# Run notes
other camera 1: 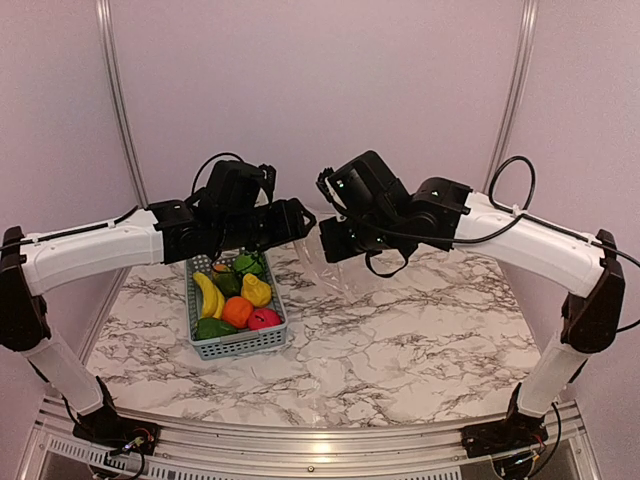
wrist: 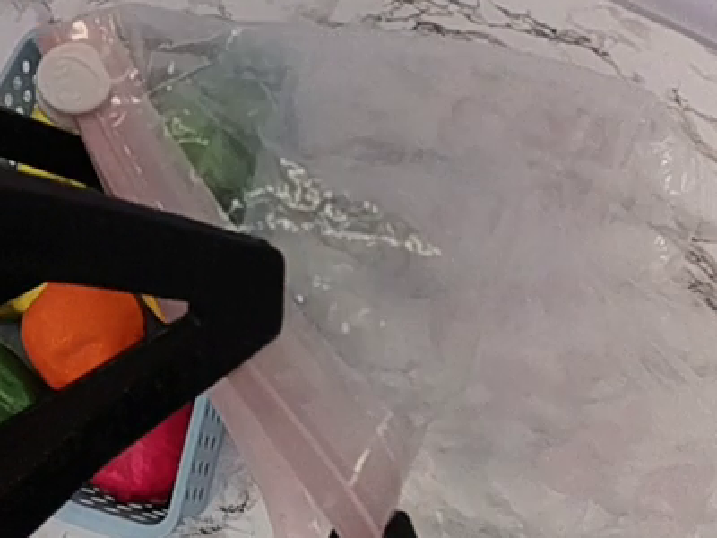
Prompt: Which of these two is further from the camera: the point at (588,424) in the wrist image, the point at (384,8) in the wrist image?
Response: point at (384,8) in the wrist image

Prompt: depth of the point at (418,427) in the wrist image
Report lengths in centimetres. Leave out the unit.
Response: 36

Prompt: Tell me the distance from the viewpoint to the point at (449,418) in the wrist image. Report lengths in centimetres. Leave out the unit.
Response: 36

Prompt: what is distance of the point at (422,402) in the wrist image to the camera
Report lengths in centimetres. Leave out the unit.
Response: 36

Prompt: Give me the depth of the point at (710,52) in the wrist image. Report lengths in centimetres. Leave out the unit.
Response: 46

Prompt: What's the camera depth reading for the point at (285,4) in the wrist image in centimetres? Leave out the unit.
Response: 48

